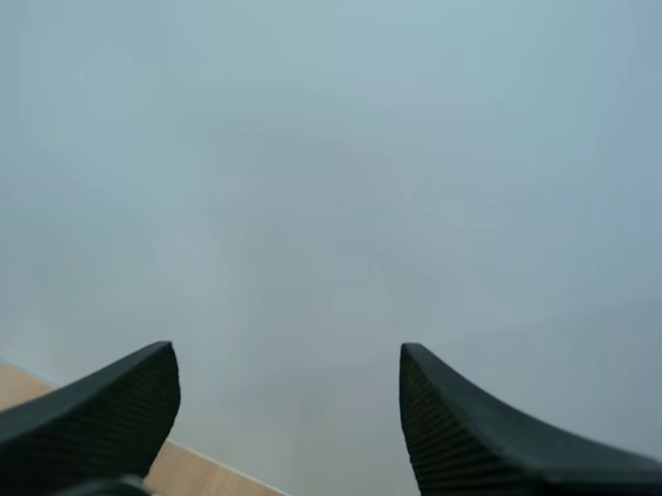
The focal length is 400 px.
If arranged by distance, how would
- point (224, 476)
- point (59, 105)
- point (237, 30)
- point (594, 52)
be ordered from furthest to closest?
point (224, 476) > point (59, 105) > point (237, 30) > point (594, 52)

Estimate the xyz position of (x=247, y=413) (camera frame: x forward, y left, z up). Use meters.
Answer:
(0.418, 0.090, -0.169)

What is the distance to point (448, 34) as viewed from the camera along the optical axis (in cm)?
20.6

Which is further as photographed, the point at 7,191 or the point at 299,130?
the point at 7,191

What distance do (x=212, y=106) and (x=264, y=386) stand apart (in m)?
0.258

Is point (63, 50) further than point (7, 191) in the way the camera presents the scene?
No

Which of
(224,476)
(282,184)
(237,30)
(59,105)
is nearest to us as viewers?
(237,30)

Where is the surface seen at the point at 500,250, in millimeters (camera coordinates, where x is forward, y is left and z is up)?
(247, -103, 1)

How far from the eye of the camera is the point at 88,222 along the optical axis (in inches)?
14.83

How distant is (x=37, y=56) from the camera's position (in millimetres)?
308

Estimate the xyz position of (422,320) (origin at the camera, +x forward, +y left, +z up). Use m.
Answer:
(0.290, -0.064, -0.050)

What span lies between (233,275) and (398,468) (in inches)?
9.21

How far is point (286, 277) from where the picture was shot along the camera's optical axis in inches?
12.50

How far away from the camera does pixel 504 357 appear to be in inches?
10.95

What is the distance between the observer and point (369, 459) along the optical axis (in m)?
0.378

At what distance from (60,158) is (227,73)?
199 mm

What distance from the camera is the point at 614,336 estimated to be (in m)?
0.244

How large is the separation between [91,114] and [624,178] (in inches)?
14.49

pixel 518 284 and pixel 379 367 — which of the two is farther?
pixel 379 367

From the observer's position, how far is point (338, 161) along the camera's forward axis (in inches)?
10.19

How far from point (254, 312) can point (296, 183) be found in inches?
5.12

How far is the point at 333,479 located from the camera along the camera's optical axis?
413 millimetres

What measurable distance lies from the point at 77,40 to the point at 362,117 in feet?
0.727
